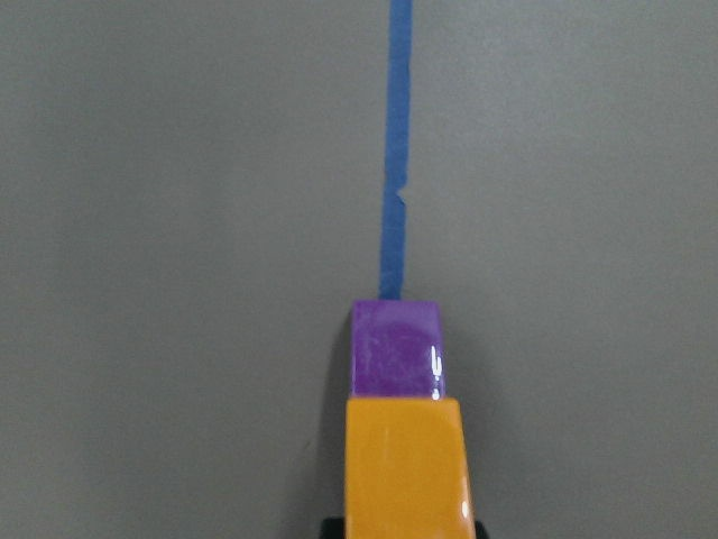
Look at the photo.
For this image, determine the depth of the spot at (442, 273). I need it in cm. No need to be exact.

About 20 centimeters

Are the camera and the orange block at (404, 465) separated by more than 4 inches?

Yes

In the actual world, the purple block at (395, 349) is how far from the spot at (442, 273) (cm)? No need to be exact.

About 4 centimeters

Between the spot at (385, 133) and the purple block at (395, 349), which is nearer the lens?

The purple block at (395, 349)

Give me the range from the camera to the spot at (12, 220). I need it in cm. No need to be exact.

About 20 centimeters

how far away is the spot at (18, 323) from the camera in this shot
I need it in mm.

About 198 millimeters

